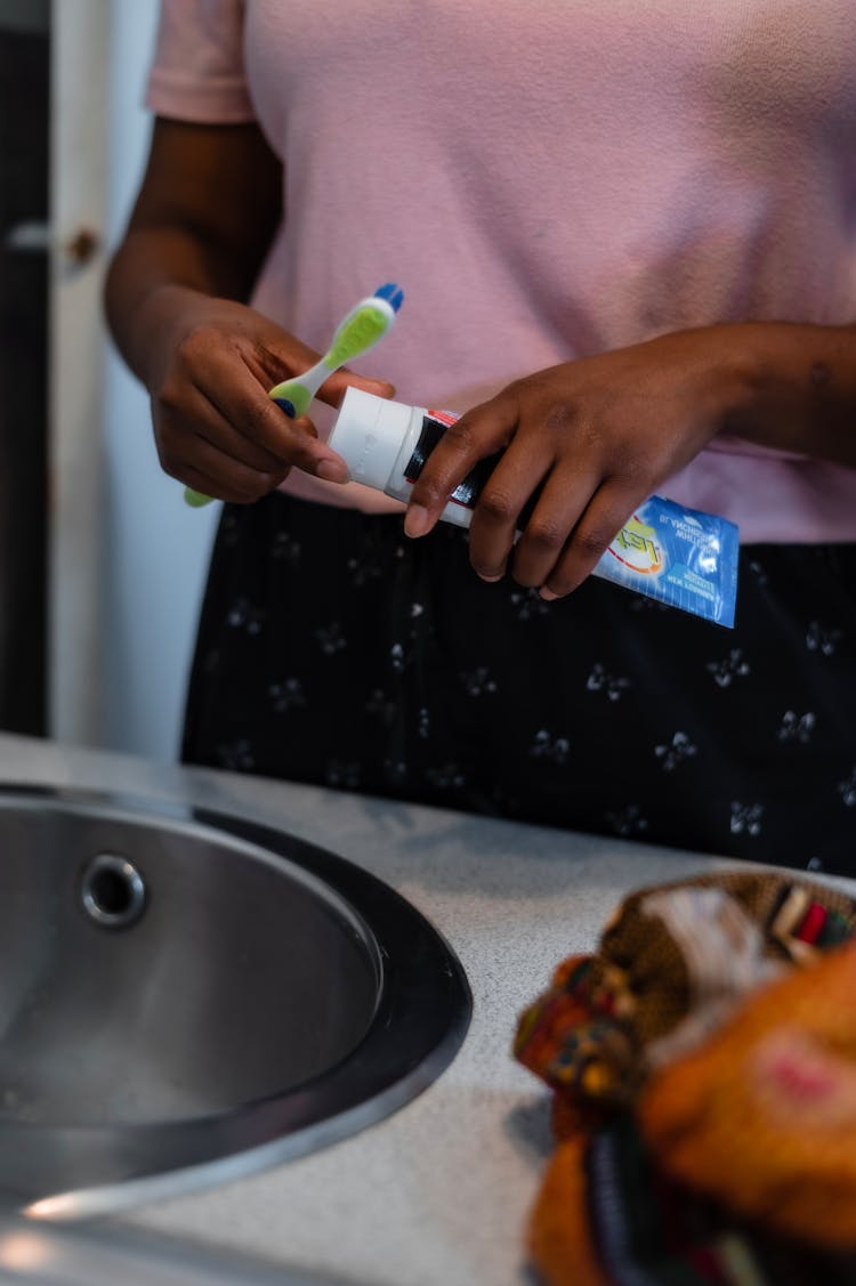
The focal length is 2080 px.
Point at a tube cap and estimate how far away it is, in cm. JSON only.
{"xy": [370, 436], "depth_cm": 78.2}
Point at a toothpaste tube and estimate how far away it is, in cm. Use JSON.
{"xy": [631, 558], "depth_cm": 80.5}
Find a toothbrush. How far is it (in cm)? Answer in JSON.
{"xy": [336, 356], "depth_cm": 77.4}
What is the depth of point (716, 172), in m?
0.873
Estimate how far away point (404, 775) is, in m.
0.967
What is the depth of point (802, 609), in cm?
91.5
